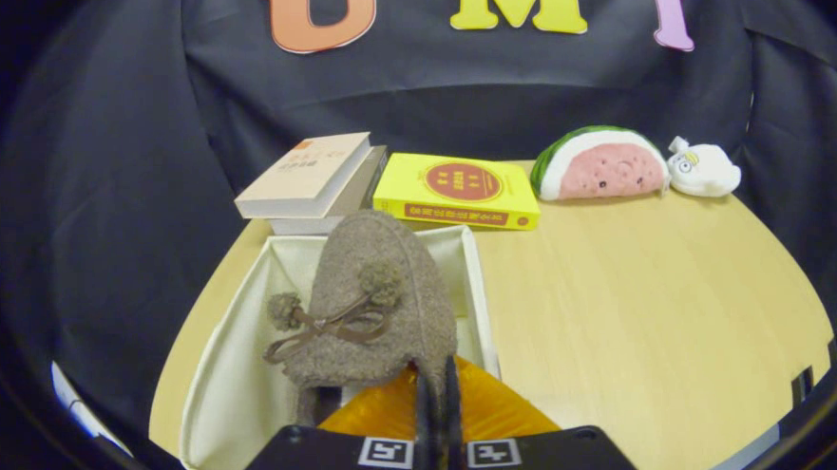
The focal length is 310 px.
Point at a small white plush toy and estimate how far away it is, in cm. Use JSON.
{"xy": [705, 175], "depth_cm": 50.2}
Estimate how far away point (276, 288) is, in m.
0.256
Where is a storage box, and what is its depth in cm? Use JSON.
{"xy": [240, 391], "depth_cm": 16.3}
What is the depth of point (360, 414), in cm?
8.5
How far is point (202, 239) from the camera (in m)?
0.700
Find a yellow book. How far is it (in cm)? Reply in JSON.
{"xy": [444, 189], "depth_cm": 49.5}
